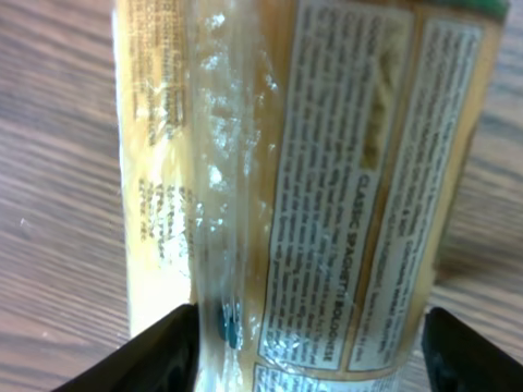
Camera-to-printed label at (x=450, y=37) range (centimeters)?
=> Along the camera's viewing axis, the printed label at (x=450, y=37) is 6.7 cm out.
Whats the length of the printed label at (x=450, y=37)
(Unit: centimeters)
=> In real life, the printed label at (x=450, y=37) is about 7.9 cm long.
